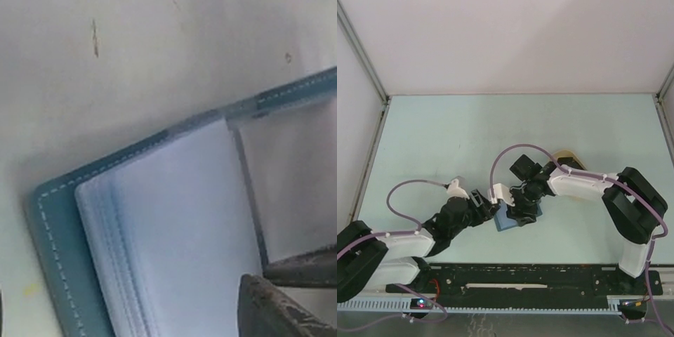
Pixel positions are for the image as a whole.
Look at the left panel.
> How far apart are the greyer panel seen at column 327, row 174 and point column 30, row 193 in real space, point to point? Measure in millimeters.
107 millimeters
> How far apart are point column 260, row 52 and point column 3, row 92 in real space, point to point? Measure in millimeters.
119 millimeters
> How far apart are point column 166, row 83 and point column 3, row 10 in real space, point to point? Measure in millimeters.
62 millimeters
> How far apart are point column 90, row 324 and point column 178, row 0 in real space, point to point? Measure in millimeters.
111 millimeters
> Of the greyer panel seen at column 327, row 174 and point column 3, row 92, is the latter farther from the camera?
no
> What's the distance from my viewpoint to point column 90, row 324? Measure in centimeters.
16.5 centimeters
